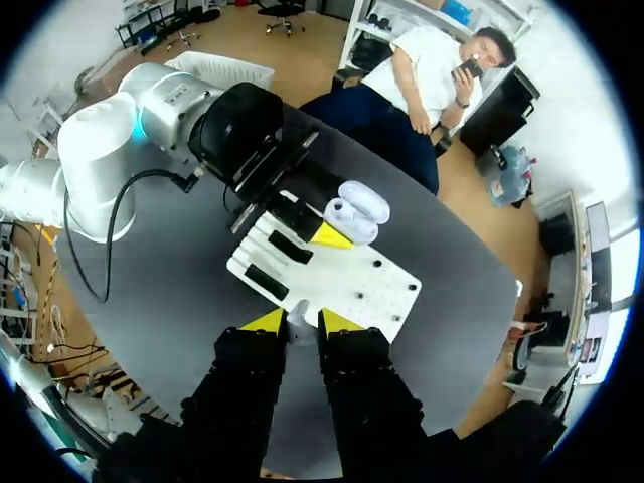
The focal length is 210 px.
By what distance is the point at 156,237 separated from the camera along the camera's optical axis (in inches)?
12.17

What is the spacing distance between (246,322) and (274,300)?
0.189ft

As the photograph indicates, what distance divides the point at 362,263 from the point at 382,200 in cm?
18.2

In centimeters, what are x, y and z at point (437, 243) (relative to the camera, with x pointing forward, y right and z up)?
(37.1, 25.2, -1.7)

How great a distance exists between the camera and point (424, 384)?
297mm

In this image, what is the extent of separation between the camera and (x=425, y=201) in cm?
39.1

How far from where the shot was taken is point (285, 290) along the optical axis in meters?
0.291

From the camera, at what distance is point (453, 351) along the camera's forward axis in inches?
12.56

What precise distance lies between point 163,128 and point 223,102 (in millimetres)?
96

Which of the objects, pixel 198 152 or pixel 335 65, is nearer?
pixel 198 152

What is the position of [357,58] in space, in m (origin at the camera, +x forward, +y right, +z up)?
(1.368, 0.418, 1.550)

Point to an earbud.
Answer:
(298, 311)

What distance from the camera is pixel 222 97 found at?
0.119 m

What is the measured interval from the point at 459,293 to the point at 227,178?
1.488 ft

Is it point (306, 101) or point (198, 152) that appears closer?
point (198, 152)

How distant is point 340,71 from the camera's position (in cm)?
72.3

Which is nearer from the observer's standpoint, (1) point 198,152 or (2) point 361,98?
(1) point 198,152

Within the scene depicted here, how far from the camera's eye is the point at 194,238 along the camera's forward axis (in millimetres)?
320
